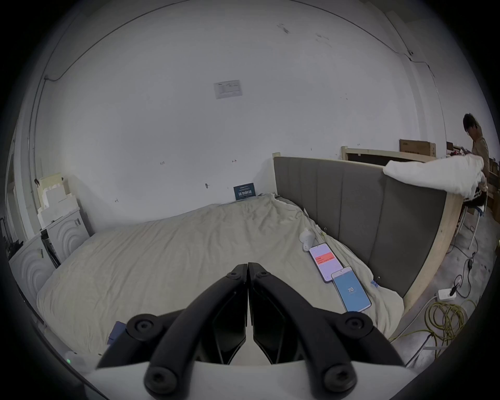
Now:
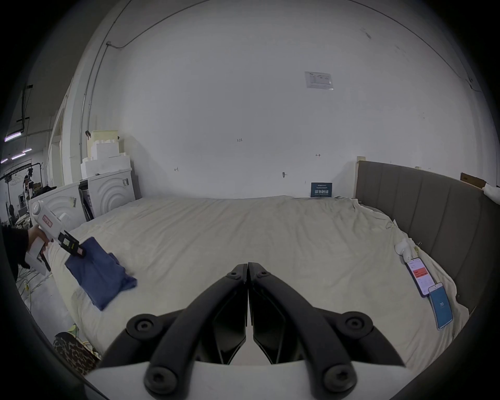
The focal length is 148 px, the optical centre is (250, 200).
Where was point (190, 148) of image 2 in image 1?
[123, 179]
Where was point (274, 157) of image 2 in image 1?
[195, 172]
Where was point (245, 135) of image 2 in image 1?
[167, 157]
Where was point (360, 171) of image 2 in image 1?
[275, 167]
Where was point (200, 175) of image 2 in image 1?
[137, 201]
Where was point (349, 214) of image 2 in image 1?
[262, 211]
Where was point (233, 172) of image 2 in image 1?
[163, 193]
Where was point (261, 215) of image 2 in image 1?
[186, 230]
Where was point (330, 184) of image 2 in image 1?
[252, 184]
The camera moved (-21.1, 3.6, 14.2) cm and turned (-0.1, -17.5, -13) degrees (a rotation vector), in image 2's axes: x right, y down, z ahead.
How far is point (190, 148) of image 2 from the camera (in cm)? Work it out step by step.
In image 1: (123, 179)
Lens distortion: too large to triangulate
Depth: about 118.6 cm
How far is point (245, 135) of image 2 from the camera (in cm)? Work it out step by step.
In image 1: (167, 157)
Lens distortion: too large to triangulate
Depth: about 107.8 cm
